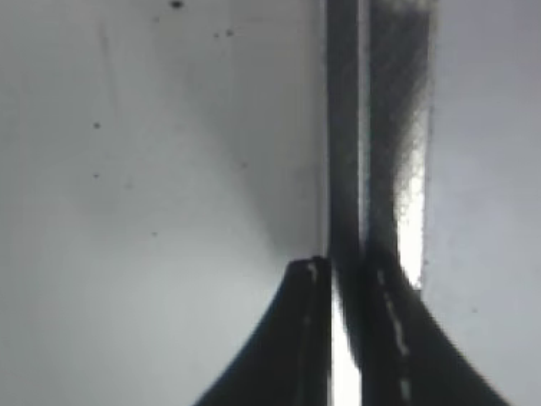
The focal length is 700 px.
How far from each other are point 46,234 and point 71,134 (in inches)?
0.78

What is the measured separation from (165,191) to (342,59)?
3.6cm

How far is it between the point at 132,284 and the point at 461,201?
0.189 ft

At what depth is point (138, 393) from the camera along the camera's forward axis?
139mm

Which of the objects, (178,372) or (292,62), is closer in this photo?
(292,62)

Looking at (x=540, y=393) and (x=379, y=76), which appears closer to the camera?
(x=379, y=76)

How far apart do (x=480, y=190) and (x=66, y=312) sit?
74 millimetres

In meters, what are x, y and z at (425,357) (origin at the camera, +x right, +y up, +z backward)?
(0.019, -0.019, -0.088)

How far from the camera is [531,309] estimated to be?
0.122 m

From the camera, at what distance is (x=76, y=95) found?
0.107 m

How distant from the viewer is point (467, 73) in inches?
3.95

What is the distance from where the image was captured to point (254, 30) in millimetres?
99

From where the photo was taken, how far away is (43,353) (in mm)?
134

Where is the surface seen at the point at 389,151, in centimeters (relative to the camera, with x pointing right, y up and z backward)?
(1.8, 0.8, -10.7)

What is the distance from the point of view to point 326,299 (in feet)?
0.343

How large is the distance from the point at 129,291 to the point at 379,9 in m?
0.066

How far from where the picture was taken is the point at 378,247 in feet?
0.380

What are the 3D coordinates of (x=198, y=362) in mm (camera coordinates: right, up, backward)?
(-13, -29, -135)

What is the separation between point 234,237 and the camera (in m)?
0.119
